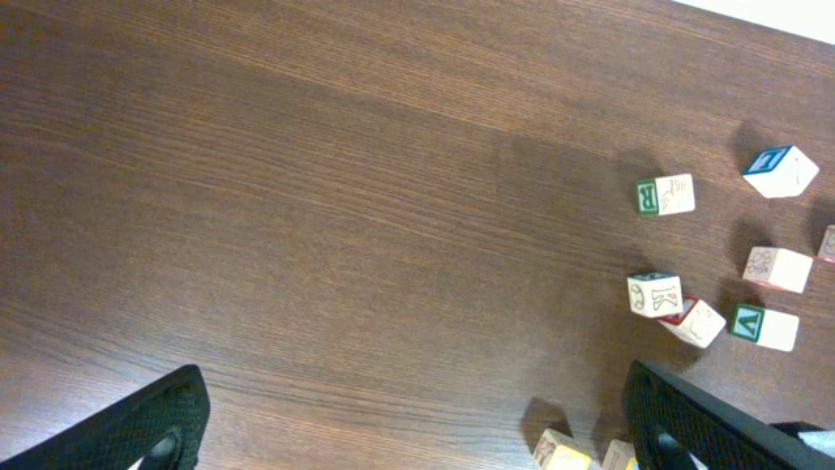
Hand placement for shoving the top block at pixel (780, 171) away from the gripper: left or right side of it, from the camera's view?
Answer: left
Was the camera aimed too far right to have the top block at pixel (780, 171) centred?
Answer: no
Trimming one side off the image so that the bottom block at pixel (766, 327) stays in, which side goes, the right or left?
Answer: left
